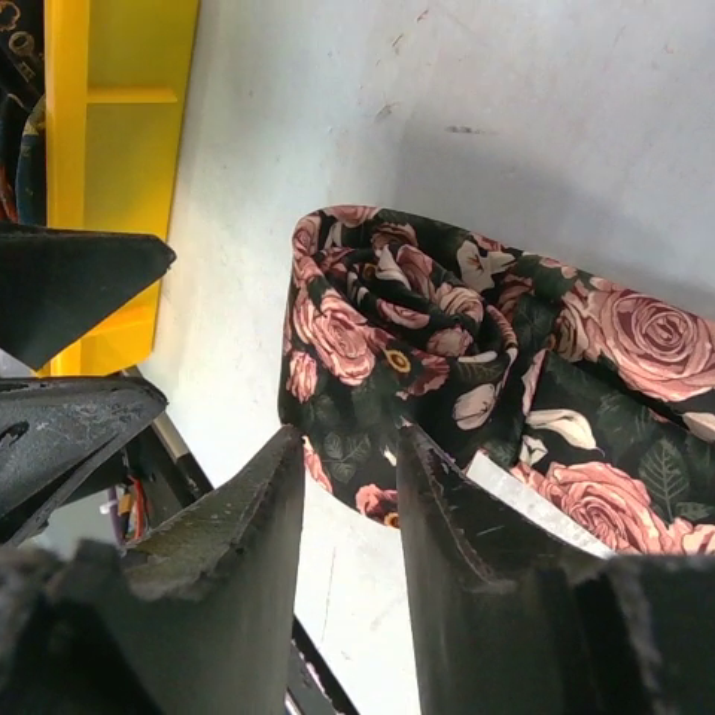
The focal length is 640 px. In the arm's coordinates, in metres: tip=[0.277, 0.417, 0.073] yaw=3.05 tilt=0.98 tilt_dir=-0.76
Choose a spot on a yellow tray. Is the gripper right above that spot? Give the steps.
Yellow tray: at (119, 40)
Spot straight below the gripper: (378, 422)
Error right in the picture ≈ -0.152 m
Error up in the picture ≈ 0.100 m
Picture right, in the arm's axes = (cos(yaw), sin(yaw)) = (cos(3.05), sin(3.05)) = (-0.996, 0.091)
Picture up, in the arm's axes = (-sin(yaw), cos(yaw)) = (-0.091, -0.996)
Move = error right × picture right + error up × picture up = -0.152 × (-0.996, 0.091) + 0.100 × (-0.091, -0.996) = (0.142, -0.113) m
New position = tip + move = (0.277, 0.417) + (0.142, -0.113) = (0.419, 0.304) m
Distance to move = √(0.142² + (-0.113)²) = 0.181 m
Lined up (within 0.02 m)? 0.181 ≥ 0.02, so no
